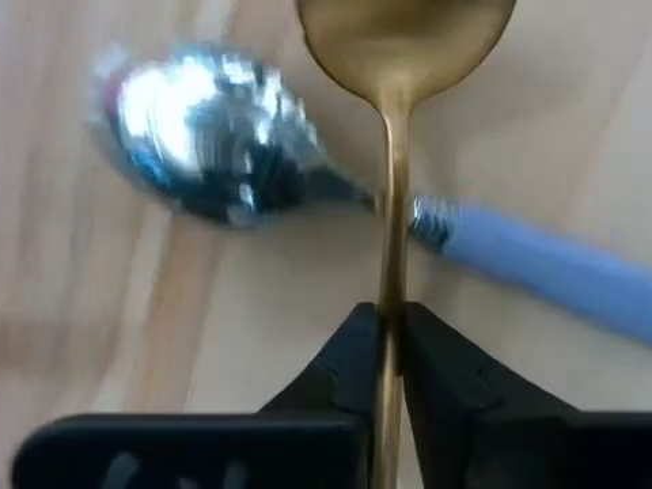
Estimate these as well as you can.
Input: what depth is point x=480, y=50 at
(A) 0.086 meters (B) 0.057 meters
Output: A
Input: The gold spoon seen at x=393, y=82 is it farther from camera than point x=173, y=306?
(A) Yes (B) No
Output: B
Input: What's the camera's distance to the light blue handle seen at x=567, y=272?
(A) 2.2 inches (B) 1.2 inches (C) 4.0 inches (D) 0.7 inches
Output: C
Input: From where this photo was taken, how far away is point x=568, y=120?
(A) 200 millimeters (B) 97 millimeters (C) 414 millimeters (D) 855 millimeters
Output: B
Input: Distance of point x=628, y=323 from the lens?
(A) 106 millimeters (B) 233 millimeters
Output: A
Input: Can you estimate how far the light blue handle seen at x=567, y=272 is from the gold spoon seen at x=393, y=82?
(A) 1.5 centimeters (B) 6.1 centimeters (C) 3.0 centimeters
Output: B
